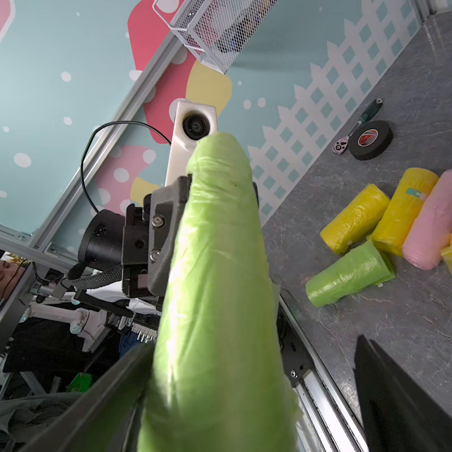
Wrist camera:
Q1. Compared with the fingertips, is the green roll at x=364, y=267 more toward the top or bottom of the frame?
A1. Top.

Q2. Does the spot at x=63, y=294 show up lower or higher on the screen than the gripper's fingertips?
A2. Higher.

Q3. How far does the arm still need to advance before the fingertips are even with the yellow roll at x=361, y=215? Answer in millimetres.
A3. 346 mm.

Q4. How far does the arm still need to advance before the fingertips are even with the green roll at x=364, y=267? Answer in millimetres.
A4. 266 mm.

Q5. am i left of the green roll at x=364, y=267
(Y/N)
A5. Y.

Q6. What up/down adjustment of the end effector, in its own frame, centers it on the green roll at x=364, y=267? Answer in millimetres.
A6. Down 156 mm.

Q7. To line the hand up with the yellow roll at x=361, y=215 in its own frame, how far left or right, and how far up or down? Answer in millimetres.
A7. Right 193 mm and down 109 mm.

